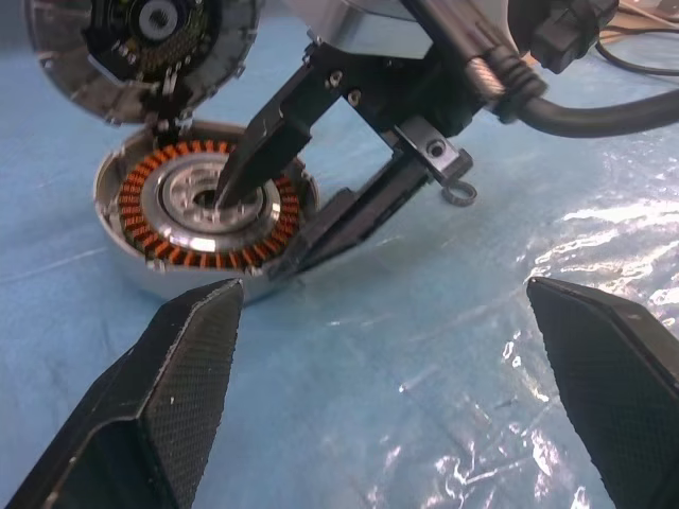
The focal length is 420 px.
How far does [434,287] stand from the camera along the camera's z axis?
195 mm

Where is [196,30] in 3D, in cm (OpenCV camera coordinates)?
(-6.5, -10.2, 18.3)

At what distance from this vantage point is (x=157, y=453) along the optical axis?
2.36 inches

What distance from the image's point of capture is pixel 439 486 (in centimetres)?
13.6

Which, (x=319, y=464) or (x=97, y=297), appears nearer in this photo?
(x=319, y=464)

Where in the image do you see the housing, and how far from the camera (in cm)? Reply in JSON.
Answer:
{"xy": [149, 212], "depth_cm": 17.5}

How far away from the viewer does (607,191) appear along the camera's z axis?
0.266 meters

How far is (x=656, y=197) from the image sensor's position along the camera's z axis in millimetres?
269

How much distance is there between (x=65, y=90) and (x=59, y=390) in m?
0.115

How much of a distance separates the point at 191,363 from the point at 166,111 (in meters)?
0.160

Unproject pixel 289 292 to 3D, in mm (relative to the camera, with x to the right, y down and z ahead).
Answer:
(-23, 14, 183)

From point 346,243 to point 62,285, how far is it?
0.403 ft

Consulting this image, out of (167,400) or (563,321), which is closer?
(167,400)

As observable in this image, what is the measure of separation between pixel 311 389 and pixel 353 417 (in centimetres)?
1.8

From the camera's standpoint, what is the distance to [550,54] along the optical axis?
0.435ft

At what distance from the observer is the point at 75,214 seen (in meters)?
0.206

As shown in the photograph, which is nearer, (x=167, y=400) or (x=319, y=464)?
(x=167, y=400)

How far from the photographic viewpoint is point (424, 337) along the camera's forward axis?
17.5 cm
